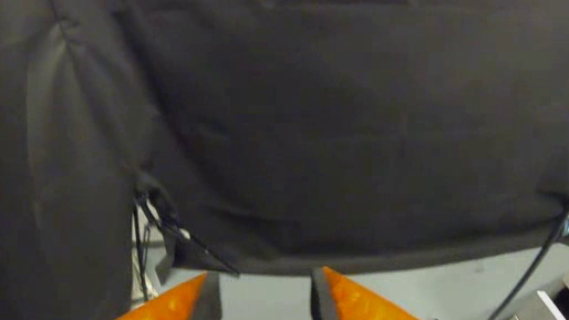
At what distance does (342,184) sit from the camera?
1086 mm

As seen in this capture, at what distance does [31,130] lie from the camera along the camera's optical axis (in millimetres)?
587

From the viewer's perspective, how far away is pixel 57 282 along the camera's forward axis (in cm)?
64.4

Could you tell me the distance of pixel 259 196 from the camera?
1114 mm

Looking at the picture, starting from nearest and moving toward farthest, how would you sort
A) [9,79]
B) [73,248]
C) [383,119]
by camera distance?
[9,79] → [73,248] → [383,119]

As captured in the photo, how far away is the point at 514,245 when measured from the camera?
1140 mm

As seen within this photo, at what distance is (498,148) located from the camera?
0.884 m

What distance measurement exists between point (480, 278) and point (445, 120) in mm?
805

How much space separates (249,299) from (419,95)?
0.907 meters

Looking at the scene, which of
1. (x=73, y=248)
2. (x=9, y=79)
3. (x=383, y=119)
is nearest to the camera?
(x=9, y=79)

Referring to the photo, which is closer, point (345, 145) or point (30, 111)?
point (30, 111)

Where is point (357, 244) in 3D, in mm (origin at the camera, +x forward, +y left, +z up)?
(1298, -276, -368)

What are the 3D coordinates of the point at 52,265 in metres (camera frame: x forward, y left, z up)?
(0.638, 0.507, -0.287)

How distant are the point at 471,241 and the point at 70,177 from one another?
51.93 inches

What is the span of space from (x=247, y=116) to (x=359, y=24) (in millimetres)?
385

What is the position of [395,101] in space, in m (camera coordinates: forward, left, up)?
(0.868, -0.288, 0.165)

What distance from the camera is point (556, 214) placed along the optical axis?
997mm

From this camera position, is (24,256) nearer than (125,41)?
Yes

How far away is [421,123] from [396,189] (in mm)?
284

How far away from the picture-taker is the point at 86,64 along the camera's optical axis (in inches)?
26.98

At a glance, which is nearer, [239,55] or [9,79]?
[9,79]

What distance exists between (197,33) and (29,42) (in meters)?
0.384

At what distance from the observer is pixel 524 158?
87.8 centimetres
